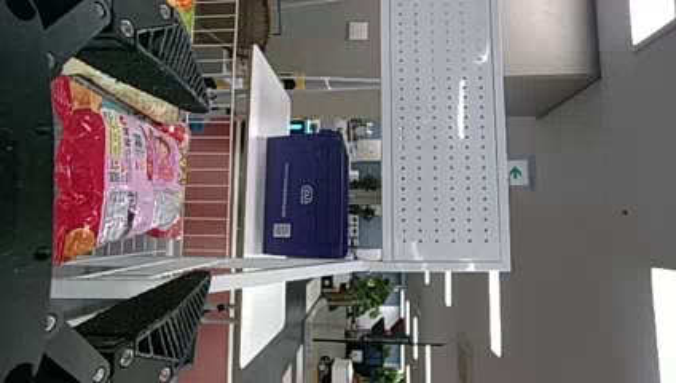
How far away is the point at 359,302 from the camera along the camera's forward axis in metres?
8.853

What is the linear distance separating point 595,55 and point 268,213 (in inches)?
87.96

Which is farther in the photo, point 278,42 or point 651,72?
point 278,42

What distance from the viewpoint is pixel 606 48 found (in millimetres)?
2092

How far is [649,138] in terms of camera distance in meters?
1.774

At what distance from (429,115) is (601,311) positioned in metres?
2.314

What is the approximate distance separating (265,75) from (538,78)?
1792 millimetres

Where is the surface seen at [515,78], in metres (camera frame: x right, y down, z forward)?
(1.126, -0.725, 2.246)

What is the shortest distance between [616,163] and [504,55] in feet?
3.051

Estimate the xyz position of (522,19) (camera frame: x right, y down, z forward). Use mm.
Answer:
(1161, -1103, 2227)

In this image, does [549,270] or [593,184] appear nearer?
[593,184]

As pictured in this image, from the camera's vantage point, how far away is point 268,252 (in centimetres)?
139.2

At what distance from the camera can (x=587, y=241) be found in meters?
2.266

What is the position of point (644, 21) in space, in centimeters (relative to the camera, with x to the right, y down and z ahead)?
(158.9, -88.7, 181.4)

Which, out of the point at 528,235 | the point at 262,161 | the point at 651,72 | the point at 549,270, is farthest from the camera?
the point at 528,235

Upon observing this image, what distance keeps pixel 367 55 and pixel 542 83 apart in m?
1.190

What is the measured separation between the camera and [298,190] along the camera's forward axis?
1411mm

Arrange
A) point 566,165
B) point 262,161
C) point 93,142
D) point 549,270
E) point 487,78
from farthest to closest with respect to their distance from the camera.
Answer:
1. point 549,270
2. point 566,165
3. point 262,161
4. point 487,78
5. point 93,142

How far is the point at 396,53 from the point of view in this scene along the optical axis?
22.08 inches

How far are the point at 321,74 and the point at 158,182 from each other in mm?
2058

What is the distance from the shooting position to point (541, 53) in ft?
7.186

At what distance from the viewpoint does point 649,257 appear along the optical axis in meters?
1.762

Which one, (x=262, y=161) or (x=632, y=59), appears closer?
(x=262, y=161)
